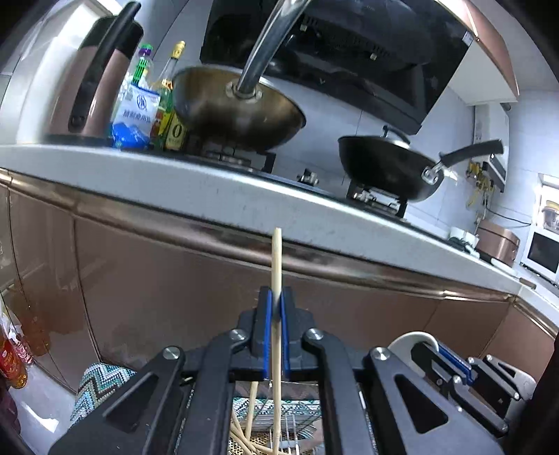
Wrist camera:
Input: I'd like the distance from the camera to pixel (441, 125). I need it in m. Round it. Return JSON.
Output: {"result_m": 0.74}
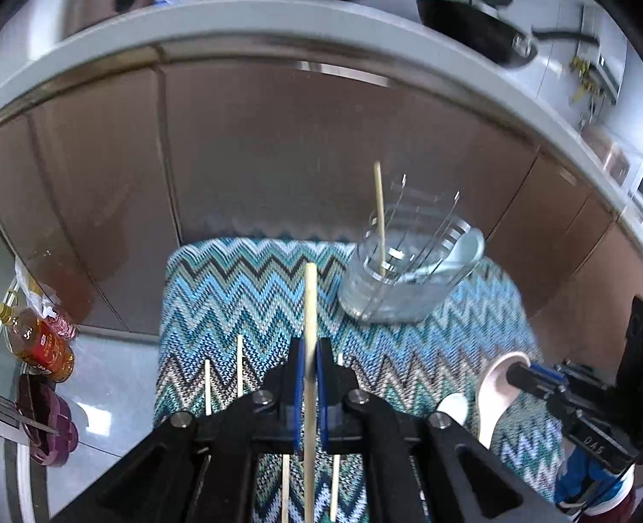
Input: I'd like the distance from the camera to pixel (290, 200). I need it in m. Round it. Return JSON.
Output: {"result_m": 0.36}
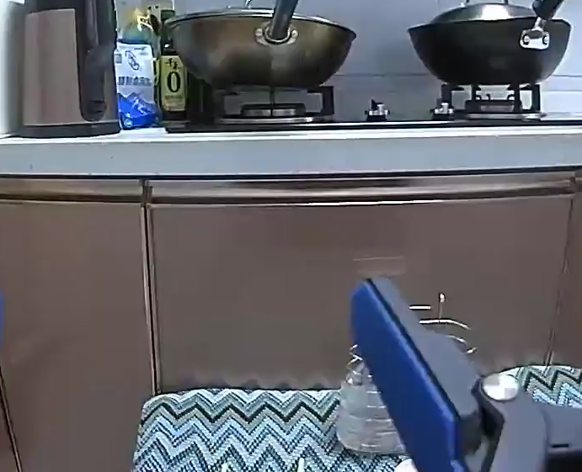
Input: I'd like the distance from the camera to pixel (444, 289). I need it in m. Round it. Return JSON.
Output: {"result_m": 0.66}
